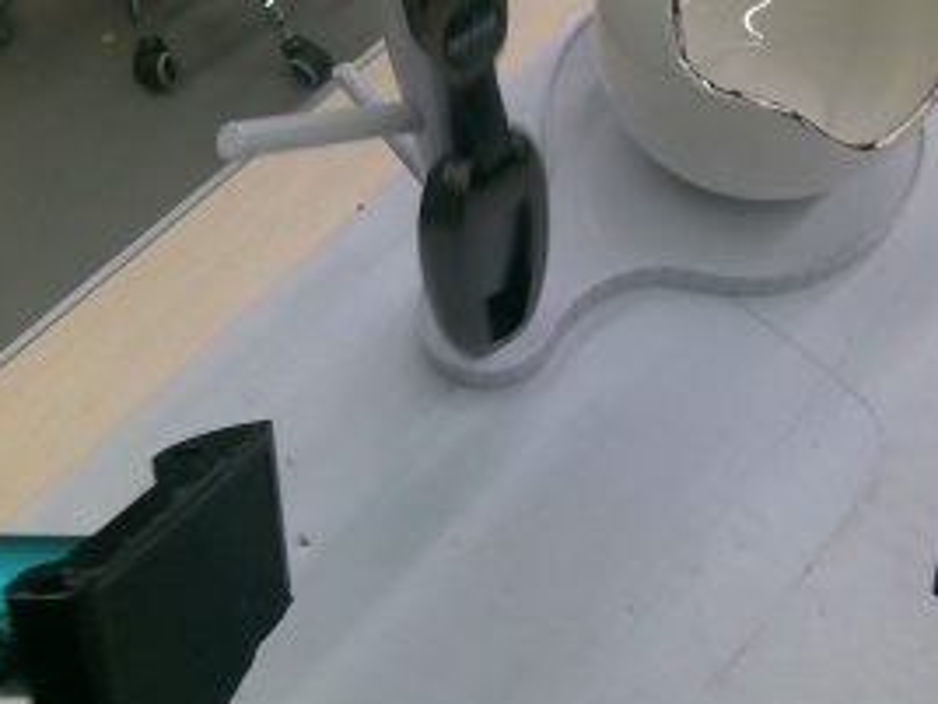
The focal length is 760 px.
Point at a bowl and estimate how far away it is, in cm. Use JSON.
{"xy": [754, 120], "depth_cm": 25.0}
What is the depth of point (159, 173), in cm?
111.3
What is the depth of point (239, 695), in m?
0.274
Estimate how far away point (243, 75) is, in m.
1.167
